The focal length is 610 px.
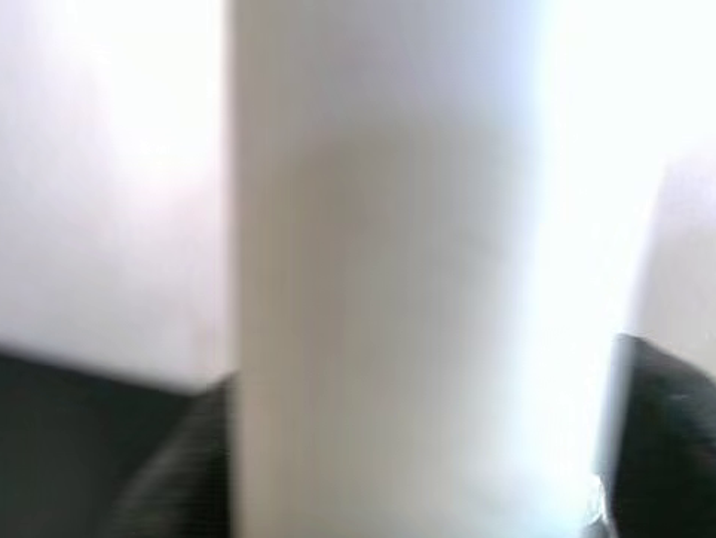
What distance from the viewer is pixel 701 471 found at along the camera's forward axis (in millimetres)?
64

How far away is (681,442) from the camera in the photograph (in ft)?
0.207

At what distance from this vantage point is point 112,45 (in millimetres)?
419

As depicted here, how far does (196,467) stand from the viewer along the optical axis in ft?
0.217

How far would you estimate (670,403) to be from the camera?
0.198 feet

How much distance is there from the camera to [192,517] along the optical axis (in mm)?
66

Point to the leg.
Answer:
(382, 309)

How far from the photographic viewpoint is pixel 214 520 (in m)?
0.060

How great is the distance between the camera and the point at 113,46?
41.9cm
